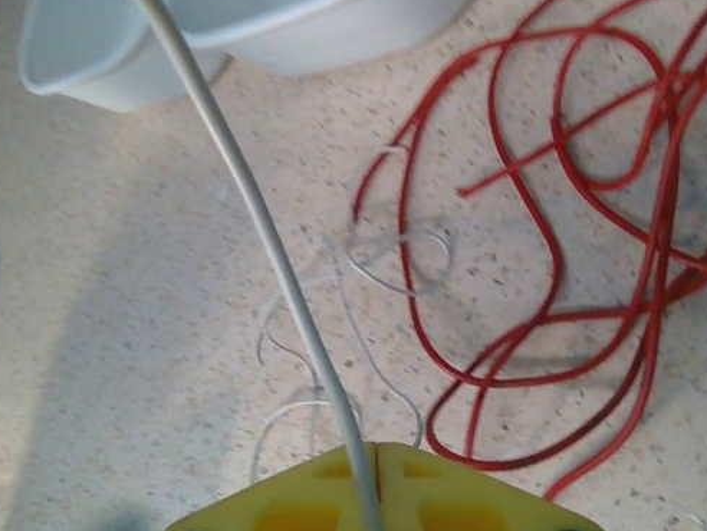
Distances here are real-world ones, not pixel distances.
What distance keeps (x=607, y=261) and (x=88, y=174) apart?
38.4 centimetres

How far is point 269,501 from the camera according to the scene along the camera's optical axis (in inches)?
2.84

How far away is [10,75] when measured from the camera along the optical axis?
1.881 ft

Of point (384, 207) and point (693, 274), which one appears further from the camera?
point (384, 207)

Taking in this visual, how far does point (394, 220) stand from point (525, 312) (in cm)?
7.4

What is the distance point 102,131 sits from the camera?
1.428 ft

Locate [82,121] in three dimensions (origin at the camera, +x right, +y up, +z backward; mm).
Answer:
(-219, 116, -458)

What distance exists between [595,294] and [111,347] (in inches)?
11.92

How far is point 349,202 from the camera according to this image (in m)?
0.271

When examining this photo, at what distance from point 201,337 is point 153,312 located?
0.052 m

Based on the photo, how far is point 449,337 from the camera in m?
0.227

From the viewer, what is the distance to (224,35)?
248mm

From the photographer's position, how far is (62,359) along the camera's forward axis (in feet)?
1.330

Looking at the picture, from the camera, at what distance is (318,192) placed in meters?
0.285

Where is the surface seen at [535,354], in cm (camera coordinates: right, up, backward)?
(6.7, -3.3, -20.4)

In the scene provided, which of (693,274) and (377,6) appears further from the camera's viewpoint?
(377,6)

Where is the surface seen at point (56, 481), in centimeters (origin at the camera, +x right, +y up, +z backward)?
(-19.8, -14.4, -38.0)

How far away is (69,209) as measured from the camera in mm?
443

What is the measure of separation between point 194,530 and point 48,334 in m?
0.417

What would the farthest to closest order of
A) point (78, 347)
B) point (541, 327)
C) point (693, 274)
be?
point (78, 347) > point (541, 327) > point (693, 274)

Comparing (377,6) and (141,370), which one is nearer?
(377,6)

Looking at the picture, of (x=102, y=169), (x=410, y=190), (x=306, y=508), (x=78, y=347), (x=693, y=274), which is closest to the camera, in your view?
(x=306, y=508)

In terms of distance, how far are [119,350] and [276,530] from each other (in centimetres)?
32.3
